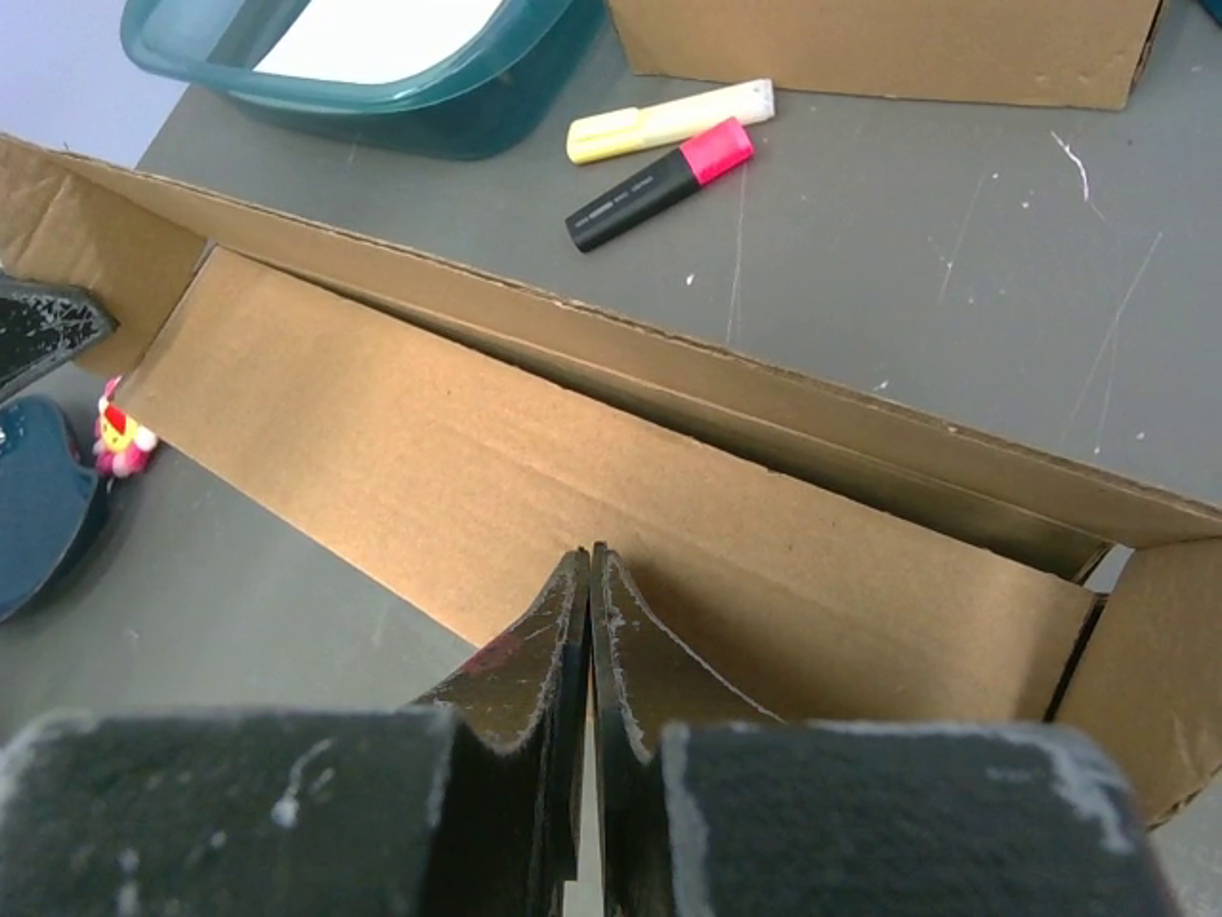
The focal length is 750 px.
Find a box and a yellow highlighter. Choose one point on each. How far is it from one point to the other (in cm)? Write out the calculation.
Box: pixel (1016, 52), depth ≈ 33.0 cm
Yellow highlighter: pixel (621, 132), depth ≈ 41.7 cm
Difference in the image plane ≈ 17.5 cm
Depth difference = 41.7 - 33.0 = 8.7 cm
Straight-line distance = √(difference in the image plane² + depth difference²) = √(17.5² + 8.7²) = 19.5 cm
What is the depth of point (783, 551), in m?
0.141
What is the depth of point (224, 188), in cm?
55.8
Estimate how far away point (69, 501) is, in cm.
46.9
